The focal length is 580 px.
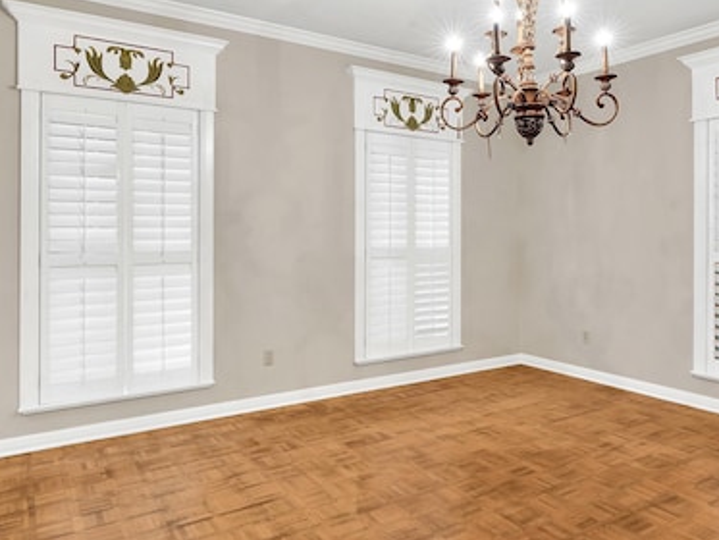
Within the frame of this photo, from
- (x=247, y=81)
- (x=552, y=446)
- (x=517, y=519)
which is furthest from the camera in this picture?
(x=247, y=81)

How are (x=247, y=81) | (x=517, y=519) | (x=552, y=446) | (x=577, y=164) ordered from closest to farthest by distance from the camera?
(x=517, y=519), (x=552, y=446), (x=247, y=81), (x=577, y=164)

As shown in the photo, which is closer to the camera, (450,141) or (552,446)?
(552,446)

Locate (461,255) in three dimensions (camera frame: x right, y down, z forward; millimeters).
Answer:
(997, -147, 5497)

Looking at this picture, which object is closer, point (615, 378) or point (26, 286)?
point (26, 286)

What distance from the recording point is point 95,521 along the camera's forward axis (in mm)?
2849

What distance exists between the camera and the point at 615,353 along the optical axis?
4.98m

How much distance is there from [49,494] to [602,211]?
4.55 meters

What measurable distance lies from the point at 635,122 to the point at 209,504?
169 inches

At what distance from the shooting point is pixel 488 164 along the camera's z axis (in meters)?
5.63

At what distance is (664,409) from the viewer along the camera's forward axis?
14.2 feet

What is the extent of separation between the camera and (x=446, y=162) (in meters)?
5.34

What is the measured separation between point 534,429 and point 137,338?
2.78m

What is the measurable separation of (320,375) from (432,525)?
2204 mm

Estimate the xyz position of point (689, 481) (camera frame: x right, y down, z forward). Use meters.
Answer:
(1.80, 1.14, 3.08)

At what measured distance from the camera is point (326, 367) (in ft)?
15.8

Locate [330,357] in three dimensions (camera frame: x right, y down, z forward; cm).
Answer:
(-22, 71, 482)

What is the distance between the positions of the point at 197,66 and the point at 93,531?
2963 mm

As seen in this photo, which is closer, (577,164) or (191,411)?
(191,411)

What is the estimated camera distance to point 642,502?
2848 mm

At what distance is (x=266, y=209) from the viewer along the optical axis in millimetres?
4465

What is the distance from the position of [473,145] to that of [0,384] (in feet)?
13.7

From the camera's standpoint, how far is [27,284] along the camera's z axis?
370cm
